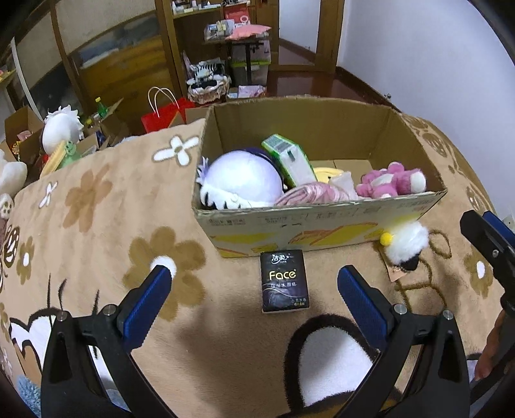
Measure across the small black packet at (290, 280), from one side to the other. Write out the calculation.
True span ≈ 4.5 cm
Edges: (261, 282), (306, 280)
Span in the image = sqrt((306 - 261)^2 + (282 - 280)^2) = 45 px
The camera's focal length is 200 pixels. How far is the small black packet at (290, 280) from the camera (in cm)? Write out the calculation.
Depth = focal length * true span / span in the image = 200 * 4.5 / 45 = 20.0 cm
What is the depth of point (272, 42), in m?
1.30
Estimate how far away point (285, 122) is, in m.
0.23
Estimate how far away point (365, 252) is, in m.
0.22
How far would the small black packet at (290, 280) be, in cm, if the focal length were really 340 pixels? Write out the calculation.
Depth = focal length * true span / span in the image = 340 * 4.5 / 45 = 34.0 cm
